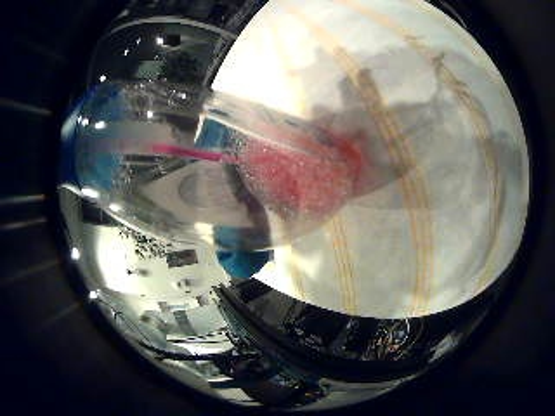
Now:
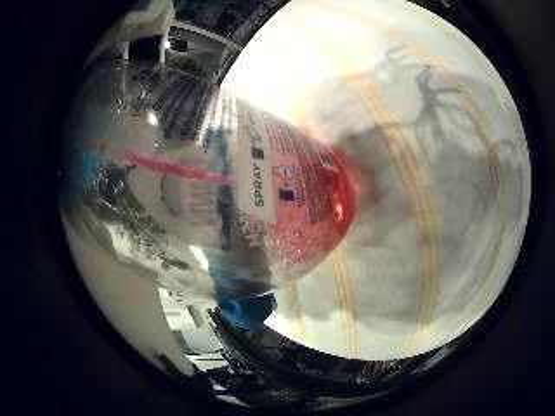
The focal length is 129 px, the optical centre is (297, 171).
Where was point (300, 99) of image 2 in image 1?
[290, 67]
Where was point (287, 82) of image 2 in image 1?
[279, 57]
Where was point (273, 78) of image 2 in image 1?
[267, 56]
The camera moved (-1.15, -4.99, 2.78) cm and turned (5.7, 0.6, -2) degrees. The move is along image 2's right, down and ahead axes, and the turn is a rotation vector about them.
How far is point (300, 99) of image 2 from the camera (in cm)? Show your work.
In image 1: (290, 67)
Lens distortion: too large to triangulate
Estimated depth ≈ 14.0 cm
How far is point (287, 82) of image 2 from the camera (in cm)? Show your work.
In image 1: (279, 57)
Lens distortion: too large to triangulate
Estimated depth ≈ 16.5 cm
